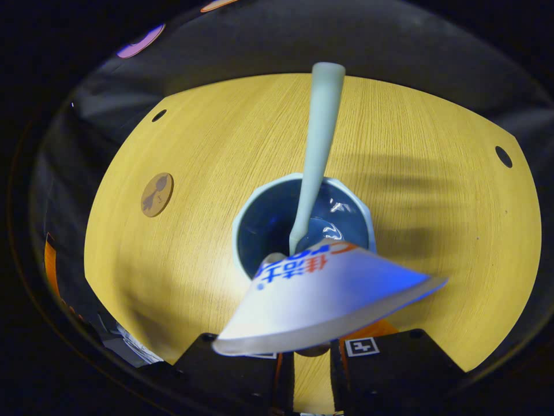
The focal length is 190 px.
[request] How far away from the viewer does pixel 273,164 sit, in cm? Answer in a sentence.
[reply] Along the camera's viewing axis, pixel 273,164 is 23.1 cm out.
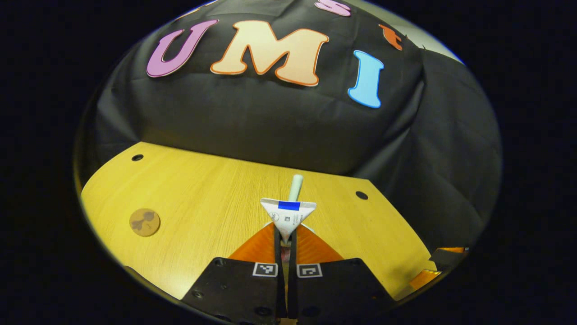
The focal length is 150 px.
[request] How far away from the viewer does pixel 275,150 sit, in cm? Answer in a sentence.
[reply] Along the camera's viewing axis, pixel 275,150 is 51.3 cm out.
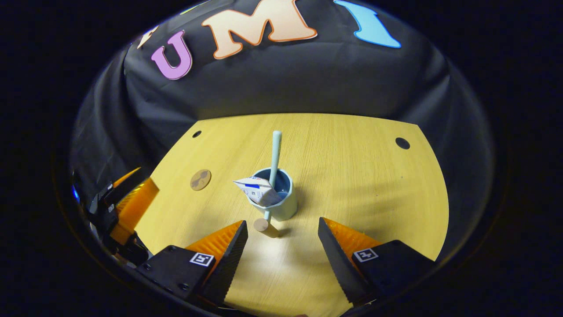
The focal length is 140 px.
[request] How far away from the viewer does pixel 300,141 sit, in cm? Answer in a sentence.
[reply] Along the camera's viewing axis, pixel 300,141 is 42.7 cm out.
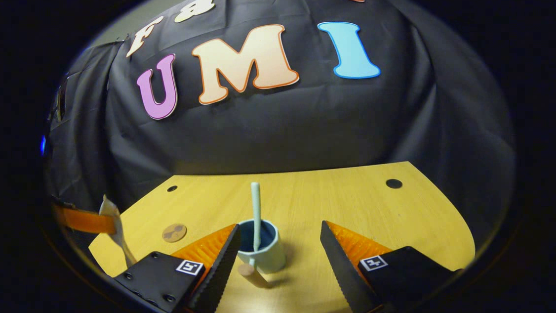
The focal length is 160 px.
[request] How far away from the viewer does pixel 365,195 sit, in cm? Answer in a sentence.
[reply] Along the camera's viewing axis, pixel 365,195 is 36.3 cm out.
